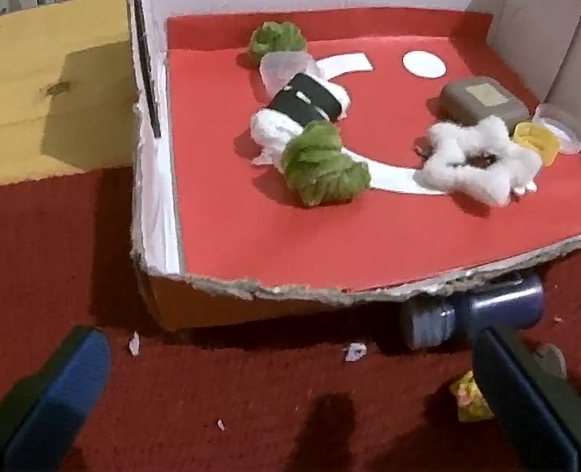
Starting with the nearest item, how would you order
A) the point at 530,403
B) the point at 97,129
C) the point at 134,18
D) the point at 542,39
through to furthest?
1. the point at 530,403
2. the point at 134,18
3. the point at 97,129
4. the point at 542,39

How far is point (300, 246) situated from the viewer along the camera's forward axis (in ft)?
0.596

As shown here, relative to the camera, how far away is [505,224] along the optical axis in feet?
0.647

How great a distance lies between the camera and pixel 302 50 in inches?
10.23

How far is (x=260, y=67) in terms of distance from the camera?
0.808 ft

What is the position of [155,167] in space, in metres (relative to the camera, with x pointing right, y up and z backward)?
(-0.062, 0.031, -0.195)

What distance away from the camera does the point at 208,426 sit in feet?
0.468

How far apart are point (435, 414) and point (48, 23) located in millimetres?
407

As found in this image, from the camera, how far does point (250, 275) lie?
173mm

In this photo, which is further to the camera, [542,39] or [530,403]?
[542,39]

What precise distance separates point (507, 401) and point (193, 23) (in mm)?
267

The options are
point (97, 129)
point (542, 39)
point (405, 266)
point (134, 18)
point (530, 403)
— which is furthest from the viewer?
point (542, 39)

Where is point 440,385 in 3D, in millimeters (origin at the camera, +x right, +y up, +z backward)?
(57, -58, -156)

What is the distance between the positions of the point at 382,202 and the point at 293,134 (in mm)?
52

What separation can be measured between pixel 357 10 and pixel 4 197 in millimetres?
254

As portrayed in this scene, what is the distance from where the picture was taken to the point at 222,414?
0.478 ft

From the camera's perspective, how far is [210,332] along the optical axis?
0.164 metres

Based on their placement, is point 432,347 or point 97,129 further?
point 97,129

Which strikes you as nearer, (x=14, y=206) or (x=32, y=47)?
(x=14, y=206)

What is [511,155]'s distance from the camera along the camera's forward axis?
0.204 metres

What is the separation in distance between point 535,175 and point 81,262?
224 millimetres

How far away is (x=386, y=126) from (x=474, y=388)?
15.3 cm

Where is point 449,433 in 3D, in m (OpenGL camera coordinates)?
(0.058, -0.074, -0.144)
